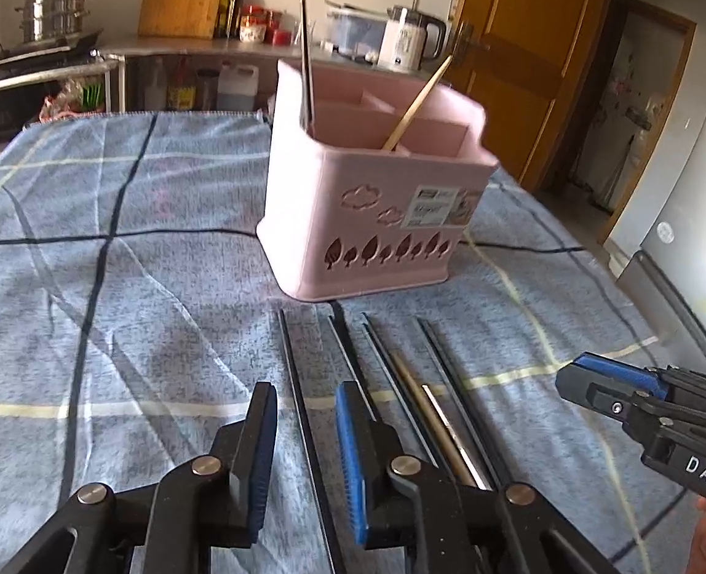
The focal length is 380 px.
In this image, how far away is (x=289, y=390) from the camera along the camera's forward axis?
199 millimetres

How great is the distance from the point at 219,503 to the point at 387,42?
137.1 centimetres

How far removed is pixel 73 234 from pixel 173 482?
0.266 metres

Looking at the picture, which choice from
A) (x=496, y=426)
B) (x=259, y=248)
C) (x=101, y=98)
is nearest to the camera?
(x=496, y=426)

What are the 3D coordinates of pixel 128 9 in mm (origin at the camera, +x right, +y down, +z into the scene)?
(-843, -1121, 994)

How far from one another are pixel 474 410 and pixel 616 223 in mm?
2987

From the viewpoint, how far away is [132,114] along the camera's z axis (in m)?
0.433

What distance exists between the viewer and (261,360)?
8.19 inches

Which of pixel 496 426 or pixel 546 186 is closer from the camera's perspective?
pixel 496 426

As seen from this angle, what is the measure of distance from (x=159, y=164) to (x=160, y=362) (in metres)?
0.255

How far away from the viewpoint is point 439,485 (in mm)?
72

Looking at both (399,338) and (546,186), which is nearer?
(399,338)

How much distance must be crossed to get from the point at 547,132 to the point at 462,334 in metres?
1.790

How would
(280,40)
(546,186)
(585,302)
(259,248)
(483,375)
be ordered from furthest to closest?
(546,186) > (280,40) > (585,302) > (259,248) > (483,375)

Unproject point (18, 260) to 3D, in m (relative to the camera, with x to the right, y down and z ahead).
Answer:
(-0.252, -0.022, 0.203)

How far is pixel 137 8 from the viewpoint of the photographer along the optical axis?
1008mm

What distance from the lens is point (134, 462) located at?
14.3 cm

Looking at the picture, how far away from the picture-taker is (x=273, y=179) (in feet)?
0.865

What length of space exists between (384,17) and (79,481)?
1.512 meters

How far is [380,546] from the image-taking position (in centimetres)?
6.5

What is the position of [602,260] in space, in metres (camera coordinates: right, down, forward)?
(1.823, -0.198, 2.304)

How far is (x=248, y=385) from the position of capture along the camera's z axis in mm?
194
